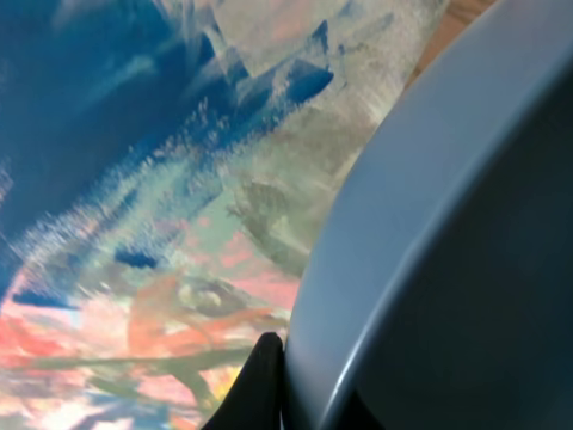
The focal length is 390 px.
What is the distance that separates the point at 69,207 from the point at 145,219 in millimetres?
90

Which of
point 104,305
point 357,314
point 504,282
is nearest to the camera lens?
point 357,314

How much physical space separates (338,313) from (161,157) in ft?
1.450

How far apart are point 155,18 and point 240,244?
0.335 m

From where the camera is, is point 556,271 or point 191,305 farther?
point 191,305

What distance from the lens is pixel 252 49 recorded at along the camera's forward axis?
0.415 meters

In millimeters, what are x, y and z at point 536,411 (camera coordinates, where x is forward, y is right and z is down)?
(142, 94, 74)

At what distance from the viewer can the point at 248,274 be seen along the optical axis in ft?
2.169

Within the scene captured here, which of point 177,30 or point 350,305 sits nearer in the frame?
point 350,305

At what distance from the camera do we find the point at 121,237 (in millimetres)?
534

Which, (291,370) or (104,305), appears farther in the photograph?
(104,305)

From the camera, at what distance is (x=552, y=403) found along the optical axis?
14.3cm

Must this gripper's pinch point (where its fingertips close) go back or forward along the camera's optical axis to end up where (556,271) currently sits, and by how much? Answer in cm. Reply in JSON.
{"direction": "forward", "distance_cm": 3.4}

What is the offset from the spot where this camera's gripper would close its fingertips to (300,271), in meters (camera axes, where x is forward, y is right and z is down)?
(0.598, 0.024, 0.067)

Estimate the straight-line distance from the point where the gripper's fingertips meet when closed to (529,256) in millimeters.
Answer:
85

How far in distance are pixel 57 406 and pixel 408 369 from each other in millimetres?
912

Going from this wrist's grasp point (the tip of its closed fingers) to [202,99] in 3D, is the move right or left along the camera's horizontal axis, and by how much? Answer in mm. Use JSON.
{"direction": "left", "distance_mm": 95}

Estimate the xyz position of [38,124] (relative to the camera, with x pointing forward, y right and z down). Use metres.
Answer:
(0.408, -0.260, -0.094)

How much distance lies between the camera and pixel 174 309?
2.212 feet

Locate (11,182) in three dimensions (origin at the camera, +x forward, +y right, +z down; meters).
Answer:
(0.442, -0.313, -0.037)

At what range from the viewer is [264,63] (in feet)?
1.407

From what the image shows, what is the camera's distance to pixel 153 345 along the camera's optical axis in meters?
0.730

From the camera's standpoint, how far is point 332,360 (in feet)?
0.202

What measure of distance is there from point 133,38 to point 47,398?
0.733m

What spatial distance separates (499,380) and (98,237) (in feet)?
1.674

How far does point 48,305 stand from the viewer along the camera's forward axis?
589 mm

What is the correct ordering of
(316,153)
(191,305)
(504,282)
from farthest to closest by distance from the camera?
(191,305) → (316,153) → (504,282)
